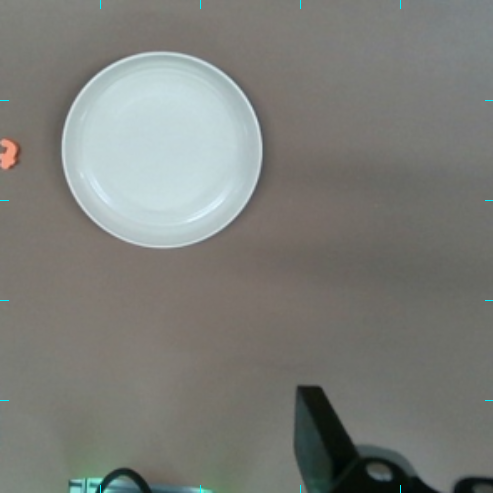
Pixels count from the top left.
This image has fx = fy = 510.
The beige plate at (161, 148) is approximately 20.0 centimetres in width.
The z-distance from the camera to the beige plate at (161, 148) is 52.4 centimetres.
